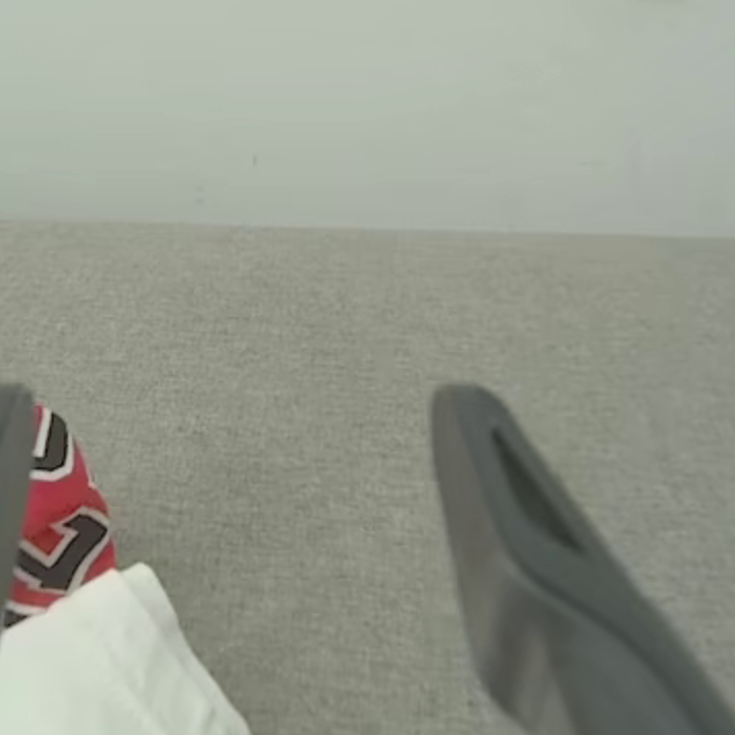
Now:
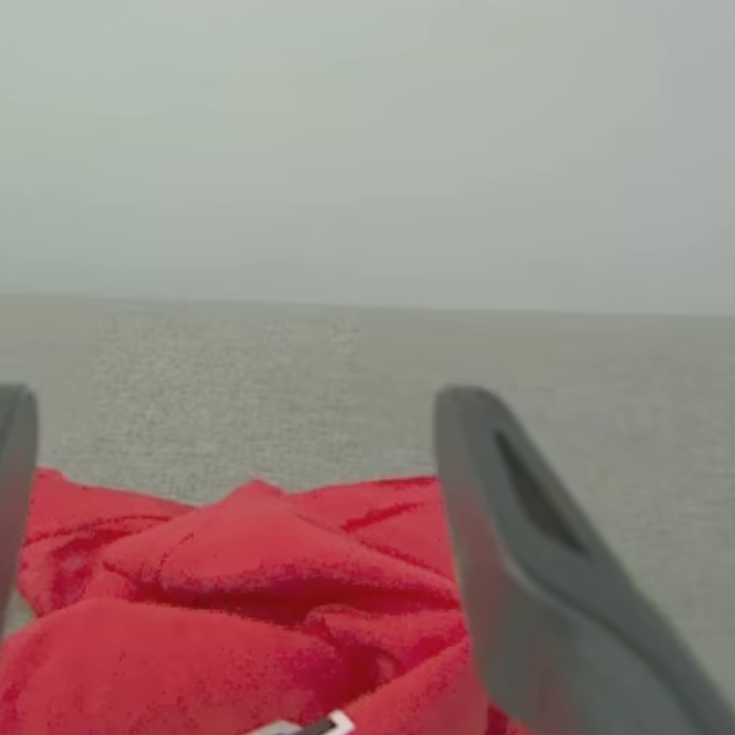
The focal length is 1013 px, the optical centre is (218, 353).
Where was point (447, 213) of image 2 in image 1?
[347, 138]
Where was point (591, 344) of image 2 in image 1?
[477, 258]
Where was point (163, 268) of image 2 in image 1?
[72, 193]
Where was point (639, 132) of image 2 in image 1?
[527, 60]
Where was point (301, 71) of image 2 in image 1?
out of view
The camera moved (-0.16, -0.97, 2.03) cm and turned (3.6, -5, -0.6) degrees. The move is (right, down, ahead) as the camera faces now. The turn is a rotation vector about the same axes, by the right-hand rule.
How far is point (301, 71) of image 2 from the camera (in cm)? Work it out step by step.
Same point in image 1: out of view, so can't triangulate
Depth ≈ 59.5 cm
